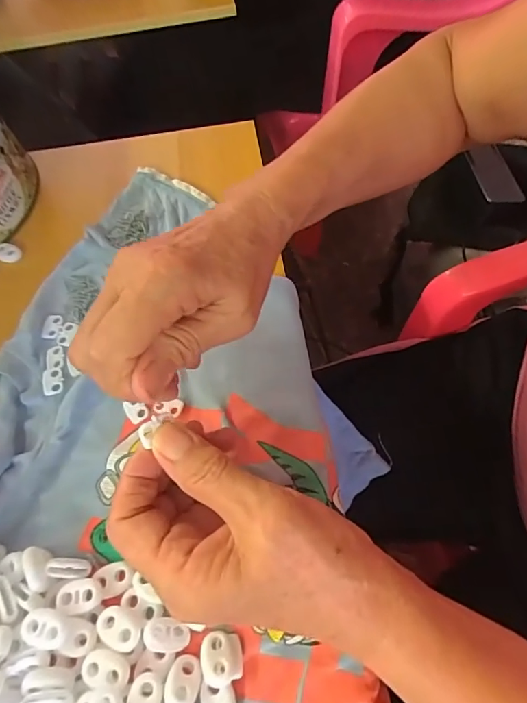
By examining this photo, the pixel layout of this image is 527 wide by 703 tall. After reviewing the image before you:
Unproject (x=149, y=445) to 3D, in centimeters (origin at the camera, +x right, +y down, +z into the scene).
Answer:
(-5.2, 4.2, 21.0)

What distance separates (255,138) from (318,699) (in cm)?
42.3

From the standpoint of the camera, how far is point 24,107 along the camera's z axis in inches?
29.03

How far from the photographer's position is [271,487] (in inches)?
7.55

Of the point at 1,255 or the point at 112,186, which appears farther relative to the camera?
the point at 112,186

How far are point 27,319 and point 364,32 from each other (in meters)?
0.56

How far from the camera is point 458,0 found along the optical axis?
1.919 ft

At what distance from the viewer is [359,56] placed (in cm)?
60.4

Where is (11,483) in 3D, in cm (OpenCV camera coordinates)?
(-14.6, 7.5, 26.8)

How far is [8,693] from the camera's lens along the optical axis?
0.715 ft

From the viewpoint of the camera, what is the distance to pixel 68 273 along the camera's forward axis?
34.3 centimetres

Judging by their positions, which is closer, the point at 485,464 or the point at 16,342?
the point at 16,342

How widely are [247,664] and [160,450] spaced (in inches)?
4.45

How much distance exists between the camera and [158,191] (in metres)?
0.38

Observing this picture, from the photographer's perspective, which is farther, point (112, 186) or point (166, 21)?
point (166, 21)

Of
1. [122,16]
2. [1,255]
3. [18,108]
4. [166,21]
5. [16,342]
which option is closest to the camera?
[16,342]

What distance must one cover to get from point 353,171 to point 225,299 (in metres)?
0.13

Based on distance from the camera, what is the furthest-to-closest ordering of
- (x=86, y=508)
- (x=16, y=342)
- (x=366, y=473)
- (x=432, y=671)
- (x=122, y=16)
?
(x=122, y=16)
(x=366, y=473)
(x=16, y=342)
(x=86, y=508)
(x=432, y=671)

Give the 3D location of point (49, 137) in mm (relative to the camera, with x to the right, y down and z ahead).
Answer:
(-388, -390, 796)

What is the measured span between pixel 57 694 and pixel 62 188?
390mm

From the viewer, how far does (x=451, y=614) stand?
0.21 meters

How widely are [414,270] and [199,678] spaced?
873mm

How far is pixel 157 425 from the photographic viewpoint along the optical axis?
0.21 meters
